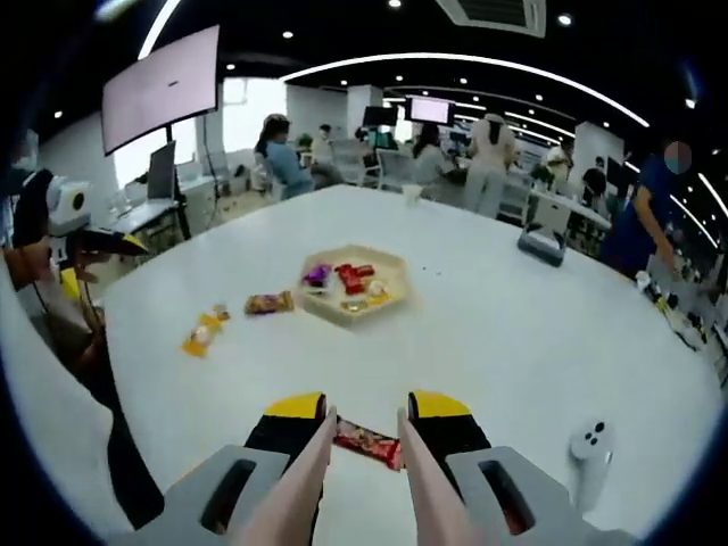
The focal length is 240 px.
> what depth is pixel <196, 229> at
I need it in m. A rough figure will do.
~1.98 meters
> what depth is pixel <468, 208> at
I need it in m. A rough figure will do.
~2.11 meters
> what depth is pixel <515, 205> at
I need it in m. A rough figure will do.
~2.22 meters
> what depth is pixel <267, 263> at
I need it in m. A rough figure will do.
~0.50 meters
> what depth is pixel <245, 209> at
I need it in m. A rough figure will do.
~3.30 meters
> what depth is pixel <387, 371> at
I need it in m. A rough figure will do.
~0.30 meters
